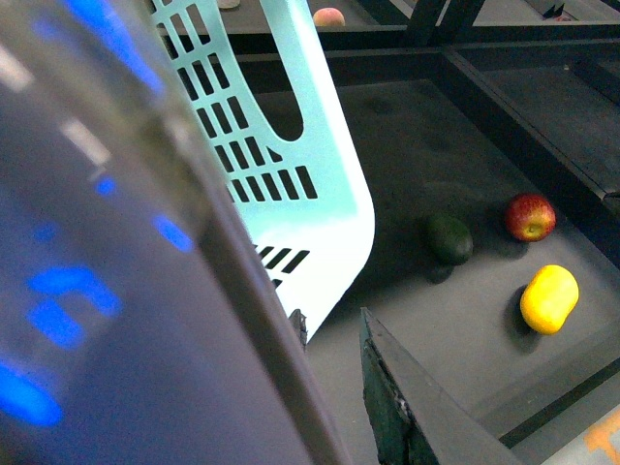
For the log: distance between the yellow mango @ (549, 297) and the basket @ (300, 196)? Roughly is fine.
=> about 46 cm
Depth to the yellow mango, please. Roughly is fine.
=> about 54 cm
What's the grasp width for the red apple @ (530, 215)? Roughly is fine.
=> about 8 cm
depth of the basket
Roughly is fine.
=> about 25 cm
